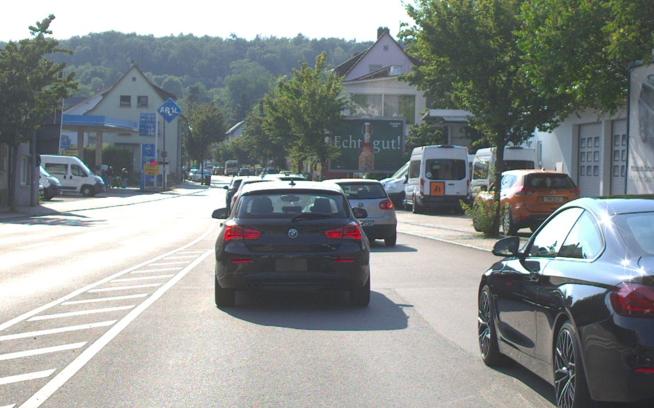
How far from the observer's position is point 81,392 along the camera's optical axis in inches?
403

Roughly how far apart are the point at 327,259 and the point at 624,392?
818 centimetres

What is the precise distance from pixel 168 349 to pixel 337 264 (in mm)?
3232

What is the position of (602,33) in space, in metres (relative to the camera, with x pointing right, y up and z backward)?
(4.88, 3.01, -25.51)

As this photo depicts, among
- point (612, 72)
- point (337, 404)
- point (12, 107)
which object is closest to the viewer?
point (337, 404)

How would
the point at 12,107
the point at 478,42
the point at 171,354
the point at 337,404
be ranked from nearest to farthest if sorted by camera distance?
the point at 337,404
the point at 171,354
the point at 478,42
the point at 12,107

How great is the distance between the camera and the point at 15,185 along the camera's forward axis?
63634mm

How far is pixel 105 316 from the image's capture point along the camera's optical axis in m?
15.5

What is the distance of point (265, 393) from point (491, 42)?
2358 centimetres

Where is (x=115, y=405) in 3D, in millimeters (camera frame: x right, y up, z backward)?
(-1427, -1357, -9723)

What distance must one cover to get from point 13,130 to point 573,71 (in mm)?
34825

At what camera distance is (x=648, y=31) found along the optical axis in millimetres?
23582

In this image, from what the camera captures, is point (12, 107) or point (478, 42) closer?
point (478, 42)

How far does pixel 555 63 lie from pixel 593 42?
4.14 ft

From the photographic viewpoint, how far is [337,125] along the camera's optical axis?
69356mm

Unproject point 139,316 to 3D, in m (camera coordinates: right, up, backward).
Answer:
(-2.00, -1.19, -15.35)

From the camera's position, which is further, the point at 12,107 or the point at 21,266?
the point at 12,107

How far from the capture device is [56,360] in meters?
11.9

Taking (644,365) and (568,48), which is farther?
(568,48)

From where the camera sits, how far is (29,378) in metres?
10.9

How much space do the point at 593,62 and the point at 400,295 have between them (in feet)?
29.3

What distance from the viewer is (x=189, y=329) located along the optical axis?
14147 mm

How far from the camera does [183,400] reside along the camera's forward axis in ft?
32.6
